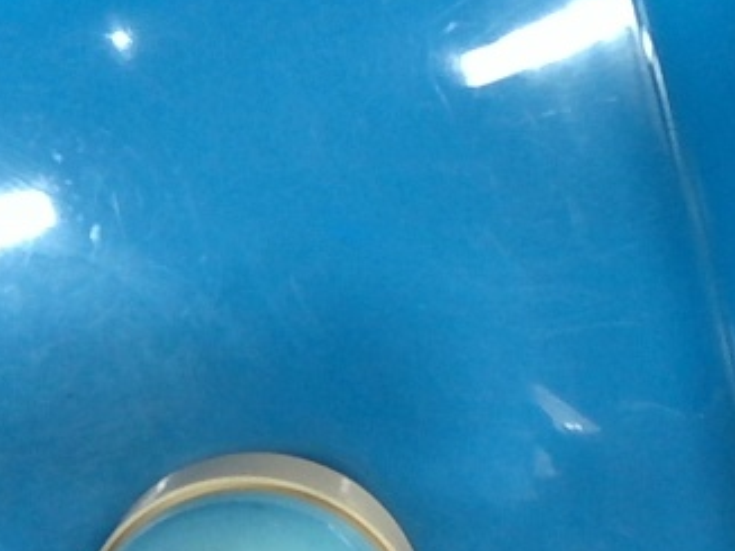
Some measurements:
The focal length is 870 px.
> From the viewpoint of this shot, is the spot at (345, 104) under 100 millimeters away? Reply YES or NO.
NO.
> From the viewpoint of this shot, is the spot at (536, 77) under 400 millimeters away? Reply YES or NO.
YES.
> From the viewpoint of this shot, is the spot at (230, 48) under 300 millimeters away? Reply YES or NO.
YES.
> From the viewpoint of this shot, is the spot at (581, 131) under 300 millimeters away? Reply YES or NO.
YES.
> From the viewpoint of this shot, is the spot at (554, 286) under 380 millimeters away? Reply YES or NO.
YES.
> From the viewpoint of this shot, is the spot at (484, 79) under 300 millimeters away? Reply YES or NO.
YES.
